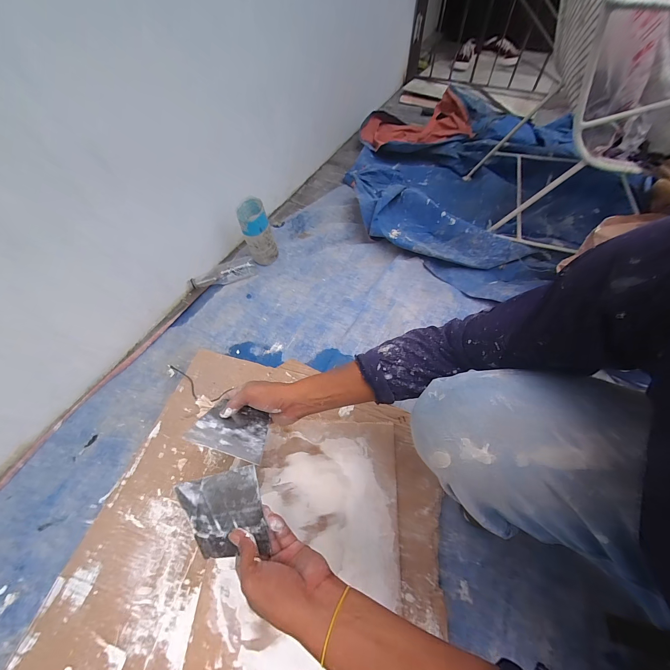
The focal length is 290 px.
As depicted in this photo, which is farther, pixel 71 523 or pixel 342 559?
pixel 71 523

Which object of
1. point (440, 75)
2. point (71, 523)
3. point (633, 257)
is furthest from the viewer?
point (440, 75)

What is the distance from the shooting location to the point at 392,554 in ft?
1.609

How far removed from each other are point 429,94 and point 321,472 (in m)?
1.774

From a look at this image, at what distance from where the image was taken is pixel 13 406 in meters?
0.551

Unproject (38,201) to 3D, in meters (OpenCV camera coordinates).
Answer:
(-0.499, -0.225, 0.484)

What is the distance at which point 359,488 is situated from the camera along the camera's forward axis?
21.56 inches

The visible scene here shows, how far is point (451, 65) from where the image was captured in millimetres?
1596

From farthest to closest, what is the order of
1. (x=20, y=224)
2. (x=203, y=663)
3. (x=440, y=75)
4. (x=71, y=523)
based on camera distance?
1. (x=440, y=75)
2. (x=71, y=523)
3. (x=20, y=224)
4. (x=203, y=663)

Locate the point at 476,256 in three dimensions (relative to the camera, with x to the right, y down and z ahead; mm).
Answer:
(391, -218, 794)

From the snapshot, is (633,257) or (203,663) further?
(203,663)

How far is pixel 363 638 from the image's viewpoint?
0.819ft

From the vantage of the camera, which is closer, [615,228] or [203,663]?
[203,663]

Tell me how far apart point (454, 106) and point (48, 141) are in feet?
4.106

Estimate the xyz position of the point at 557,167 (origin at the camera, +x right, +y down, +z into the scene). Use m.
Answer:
(0.757, -0.570, 0.981)

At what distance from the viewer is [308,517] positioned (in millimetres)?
522

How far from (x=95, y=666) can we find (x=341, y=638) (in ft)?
1.552

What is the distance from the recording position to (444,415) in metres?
0.266

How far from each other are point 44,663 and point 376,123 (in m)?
1.755

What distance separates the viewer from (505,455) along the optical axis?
23.9 centimetres

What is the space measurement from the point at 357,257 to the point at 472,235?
0.319 meters

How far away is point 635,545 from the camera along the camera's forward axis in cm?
25.2

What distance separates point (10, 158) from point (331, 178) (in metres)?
0.913
